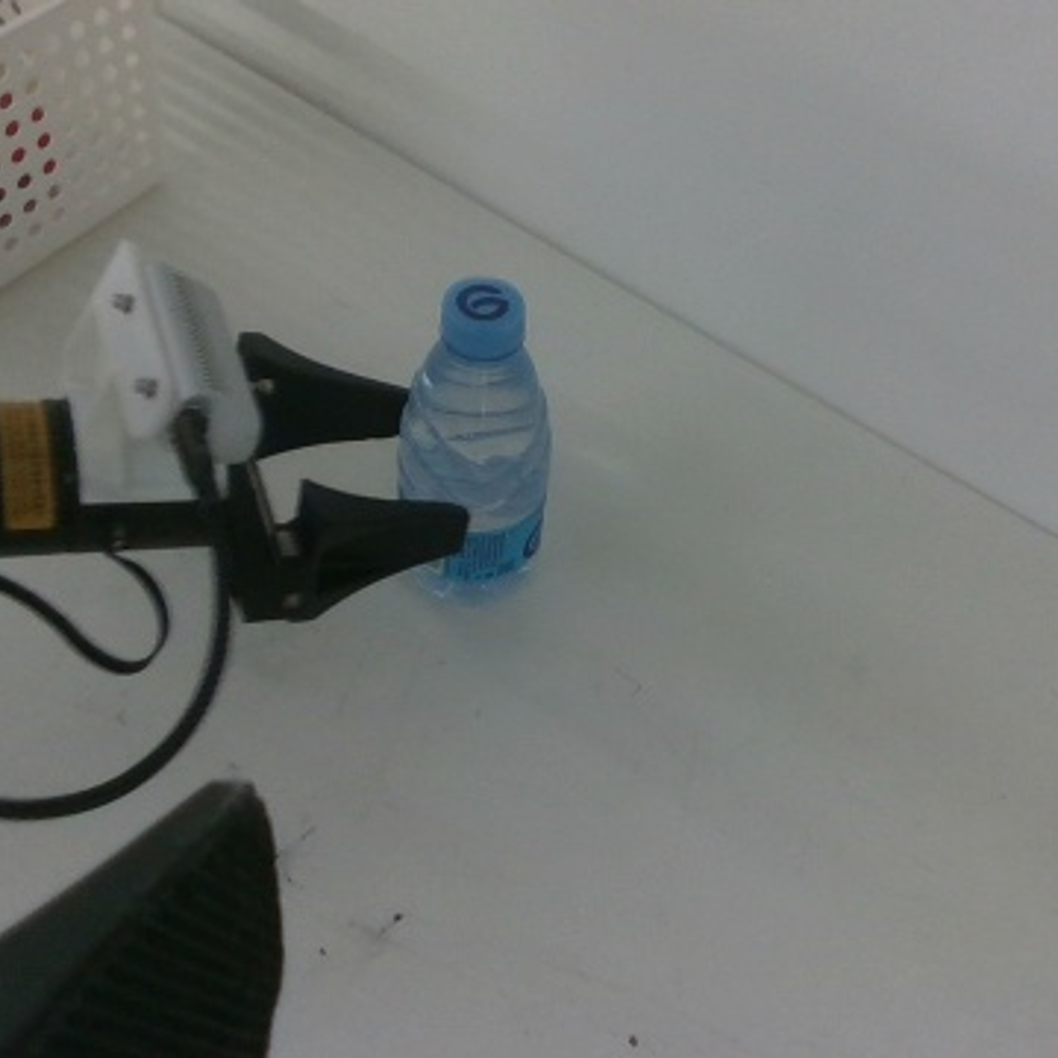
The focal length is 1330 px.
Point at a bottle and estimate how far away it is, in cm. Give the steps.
Pixel: (480, 442)
Edge pixels: (401, 432), (548, 432)
Size in the image = 548 - 401 = 147 px
True size: about 6.1 cm
Distance = focal length * true size / size in the image = 1330 * 6.1 / 147 = 55.2 cm
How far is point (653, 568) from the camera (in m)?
0.65
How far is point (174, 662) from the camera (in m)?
0.58
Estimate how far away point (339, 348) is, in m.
0.70
